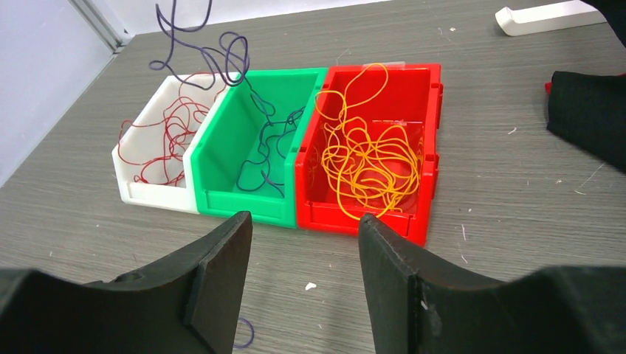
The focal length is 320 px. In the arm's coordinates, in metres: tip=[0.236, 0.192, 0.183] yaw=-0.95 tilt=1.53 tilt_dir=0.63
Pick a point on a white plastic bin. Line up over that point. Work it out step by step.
White plastic bin: at (139, 144)
Where the gripper would land: (360, 315)
Offset right in the picture ~ -0.250 m
Offset up in the picture ~ 0.208 m
Picture right, in the arm's axes = (cos(yaw), sin(yaw)) = (cos(-0.95), sin(-0.95)) = (0.582, -0.813)
Picture up, in the arm's axes = (-sin(yaw), cos(yaw)) = (0.813, 0.582)
Move = offset right * picture right + offset up * picture up = -0.250 * (0.582, -0.813) + 0.208 * (0.813, 0.582) = (0.024, 0.324) m
Goal = tip + move = (0.236, 0.192) + (0.024, 0.324) = (0.260, 0.516) m
Distance to move = sqrt(0.024**2 + 0.324**2) = 0.325 m
Already lined up (within 0.02 m)? 0.325 >= 0.02, so no
